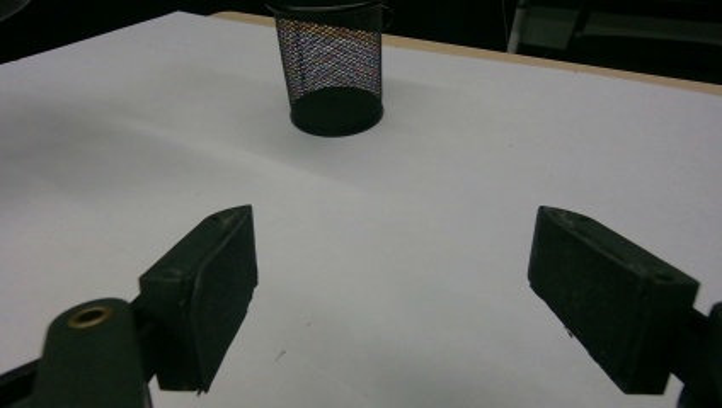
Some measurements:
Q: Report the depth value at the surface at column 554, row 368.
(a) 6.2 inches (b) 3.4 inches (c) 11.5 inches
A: (a) 6.2 inches
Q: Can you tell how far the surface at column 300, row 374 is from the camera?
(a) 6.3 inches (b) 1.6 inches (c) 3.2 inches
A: (a) 6.3 inches
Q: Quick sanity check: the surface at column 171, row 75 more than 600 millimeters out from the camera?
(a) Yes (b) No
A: (b) No
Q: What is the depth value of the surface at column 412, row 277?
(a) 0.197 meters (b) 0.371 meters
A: (a) 0.197 meters
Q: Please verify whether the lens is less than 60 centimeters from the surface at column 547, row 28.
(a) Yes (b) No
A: (b) No
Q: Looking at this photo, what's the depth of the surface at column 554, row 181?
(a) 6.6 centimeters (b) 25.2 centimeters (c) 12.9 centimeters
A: (b) 25.2 centimeters
